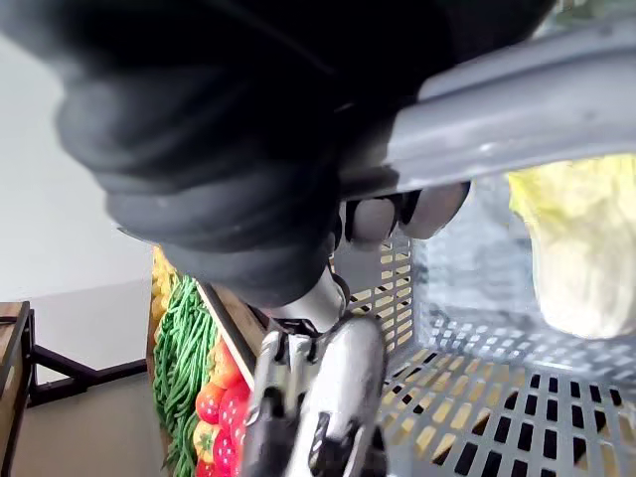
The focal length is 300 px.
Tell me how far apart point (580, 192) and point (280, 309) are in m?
0.203

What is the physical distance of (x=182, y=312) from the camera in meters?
0.702

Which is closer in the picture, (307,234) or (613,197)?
(307,234)

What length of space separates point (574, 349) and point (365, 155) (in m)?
0.287

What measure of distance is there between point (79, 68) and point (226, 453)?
53.6cm

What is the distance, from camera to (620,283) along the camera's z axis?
0.174m

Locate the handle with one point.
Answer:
(517,110)

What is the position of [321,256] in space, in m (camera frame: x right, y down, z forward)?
(0.003, 0.002, 0.079)

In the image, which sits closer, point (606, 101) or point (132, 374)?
point (606, 101)

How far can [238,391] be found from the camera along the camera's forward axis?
465mm

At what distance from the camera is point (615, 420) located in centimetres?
19.6

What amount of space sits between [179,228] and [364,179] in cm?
4.3

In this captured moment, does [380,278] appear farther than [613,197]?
Yes

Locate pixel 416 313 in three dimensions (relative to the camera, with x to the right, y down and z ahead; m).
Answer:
(0.121, 0.072, 0.341)

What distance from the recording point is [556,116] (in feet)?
0.165

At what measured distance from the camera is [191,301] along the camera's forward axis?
67.5 centimetres

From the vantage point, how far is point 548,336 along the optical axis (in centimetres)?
25.9

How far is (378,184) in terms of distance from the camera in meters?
0.071
